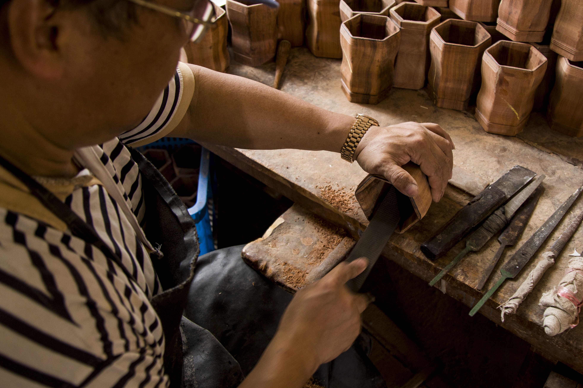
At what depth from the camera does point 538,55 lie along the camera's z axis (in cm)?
194

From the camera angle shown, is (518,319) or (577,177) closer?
(518,319)

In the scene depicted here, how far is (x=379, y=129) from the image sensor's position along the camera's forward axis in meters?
1.76

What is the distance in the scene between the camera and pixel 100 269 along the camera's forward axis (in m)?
0.96

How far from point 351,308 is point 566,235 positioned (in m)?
0.77

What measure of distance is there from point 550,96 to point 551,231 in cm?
73

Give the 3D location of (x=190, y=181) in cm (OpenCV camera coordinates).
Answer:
(-55, -7, 300)

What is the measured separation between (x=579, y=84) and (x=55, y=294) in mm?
1882

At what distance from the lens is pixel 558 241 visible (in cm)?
163

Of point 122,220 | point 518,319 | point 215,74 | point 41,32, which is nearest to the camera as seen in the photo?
point 41,32

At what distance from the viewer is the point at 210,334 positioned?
1.69m

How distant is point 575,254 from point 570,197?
0.26m

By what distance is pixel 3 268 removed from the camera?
0.81 meters

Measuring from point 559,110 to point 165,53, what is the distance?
67.3 inches

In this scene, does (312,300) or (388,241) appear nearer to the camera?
(312,300)

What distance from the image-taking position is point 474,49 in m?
1.99

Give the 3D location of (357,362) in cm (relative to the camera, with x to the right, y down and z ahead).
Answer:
(22, 54, 172)

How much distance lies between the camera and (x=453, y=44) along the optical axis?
6.54 feet

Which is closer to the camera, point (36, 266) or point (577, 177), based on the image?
point (36, 266)

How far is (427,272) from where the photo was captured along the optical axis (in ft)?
5.47

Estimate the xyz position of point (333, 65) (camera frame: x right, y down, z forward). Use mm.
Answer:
(204, -624, 2544)

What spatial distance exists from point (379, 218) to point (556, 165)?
0.80 meters

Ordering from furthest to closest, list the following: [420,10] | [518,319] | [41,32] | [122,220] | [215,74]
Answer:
[420,10], [215,74], [518,319], [122,220], [41,32]
